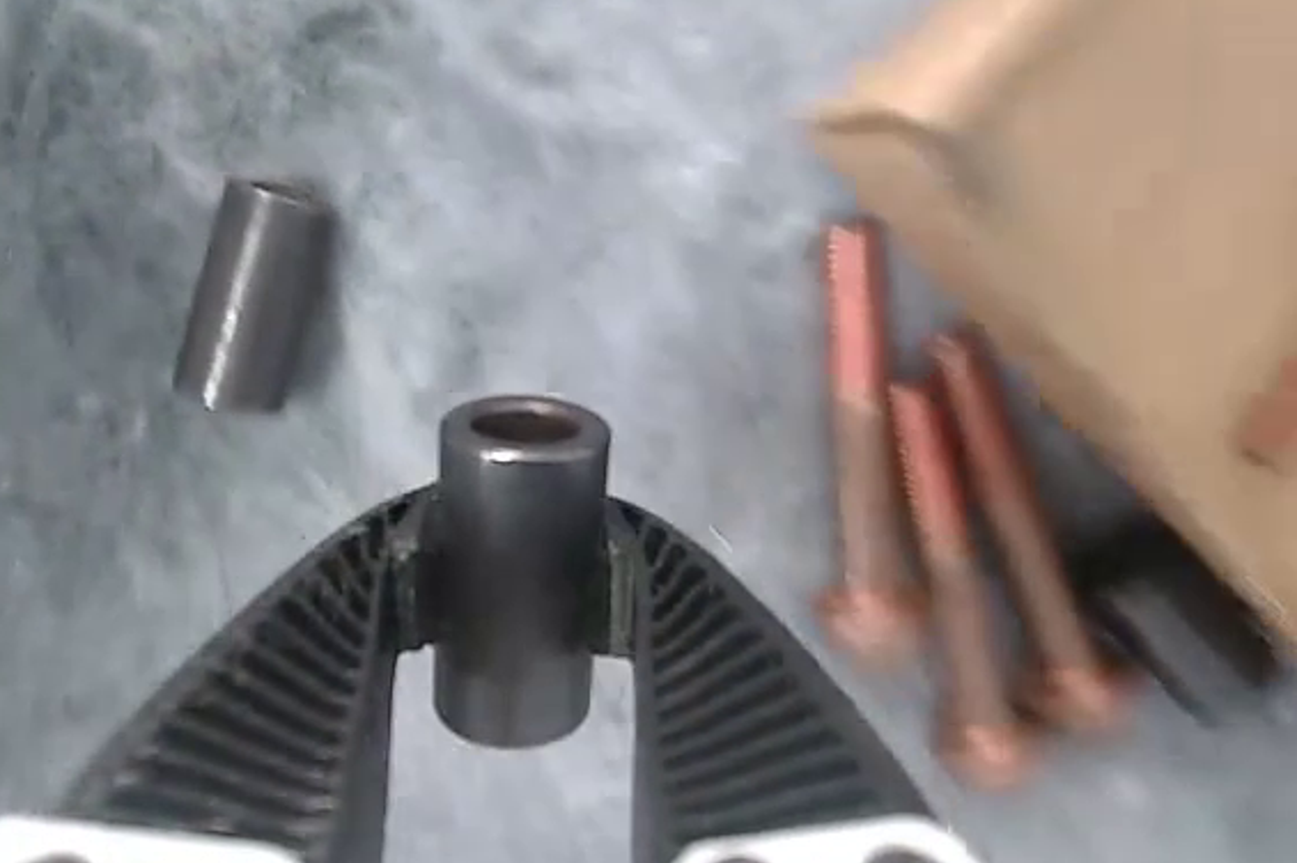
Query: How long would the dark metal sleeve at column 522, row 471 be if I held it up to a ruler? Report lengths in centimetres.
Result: 4 cm
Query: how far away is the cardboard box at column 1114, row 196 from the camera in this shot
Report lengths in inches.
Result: 7 in
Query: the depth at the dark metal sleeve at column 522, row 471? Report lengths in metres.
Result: 0.11 m
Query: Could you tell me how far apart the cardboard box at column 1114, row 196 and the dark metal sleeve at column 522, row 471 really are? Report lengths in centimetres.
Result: 12 cm
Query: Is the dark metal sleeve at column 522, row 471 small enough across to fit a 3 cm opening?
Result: yep
